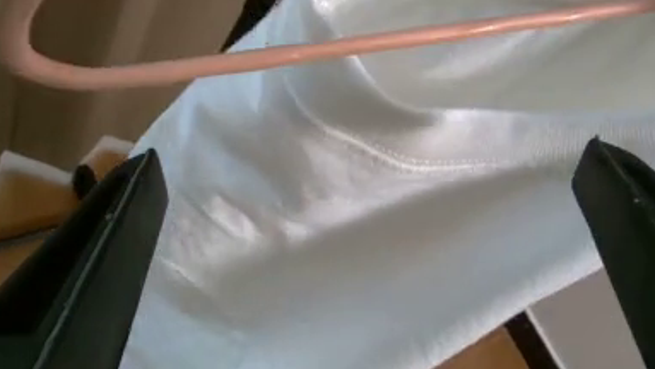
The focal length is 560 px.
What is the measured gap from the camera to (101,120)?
1019 mm

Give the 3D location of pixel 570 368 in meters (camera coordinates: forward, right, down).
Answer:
(1.380, 0.609, 0.461)

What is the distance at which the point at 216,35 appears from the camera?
93.9cm

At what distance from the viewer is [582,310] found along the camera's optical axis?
132.3 centimetres

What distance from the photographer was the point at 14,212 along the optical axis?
1.077 metres

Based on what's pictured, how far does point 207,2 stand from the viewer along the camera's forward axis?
88.1 centimetres

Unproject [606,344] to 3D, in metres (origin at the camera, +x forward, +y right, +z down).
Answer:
(1.293, 0.655, 0.376)

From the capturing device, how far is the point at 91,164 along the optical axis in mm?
1153

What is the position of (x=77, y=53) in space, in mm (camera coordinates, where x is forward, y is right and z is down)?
(845, -378, -198)

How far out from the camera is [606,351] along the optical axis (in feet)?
4.253

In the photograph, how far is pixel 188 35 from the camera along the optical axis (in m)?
0.938

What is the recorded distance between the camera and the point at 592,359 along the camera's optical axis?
132.7cm
